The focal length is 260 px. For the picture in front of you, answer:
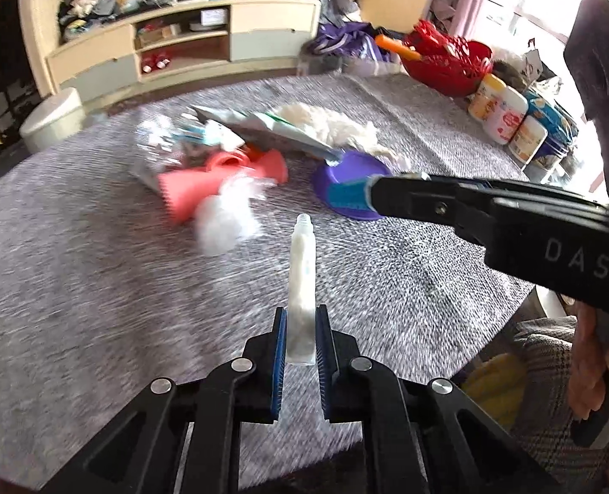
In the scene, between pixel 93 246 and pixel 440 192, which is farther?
pixel 93 246

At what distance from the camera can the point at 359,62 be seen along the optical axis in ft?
3.88

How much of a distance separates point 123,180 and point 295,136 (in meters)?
0.16

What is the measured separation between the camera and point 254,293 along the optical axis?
0.15 meters

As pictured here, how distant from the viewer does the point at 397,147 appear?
10.33 inches

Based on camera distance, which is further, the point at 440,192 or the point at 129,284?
the point at 129,284

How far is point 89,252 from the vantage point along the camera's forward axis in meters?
0.15

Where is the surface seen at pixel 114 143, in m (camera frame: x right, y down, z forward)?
(-0.211, -0.116, 0.218)

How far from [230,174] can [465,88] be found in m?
0.48

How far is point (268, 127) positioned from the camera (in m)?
0.17

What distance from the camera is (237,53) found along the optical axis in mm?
1094

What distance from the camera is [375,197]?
116mm

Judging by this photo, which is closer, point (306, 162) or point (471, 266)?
point (471, 266)

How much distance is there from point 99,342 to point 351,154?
241 mm

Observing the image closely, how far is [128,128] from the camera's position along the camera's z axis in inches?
9.19

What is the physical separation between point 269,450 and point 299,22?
1636mm

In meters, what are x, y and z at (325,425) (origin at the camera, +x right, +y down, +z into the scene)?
(0.012, 0.096, 0.117)
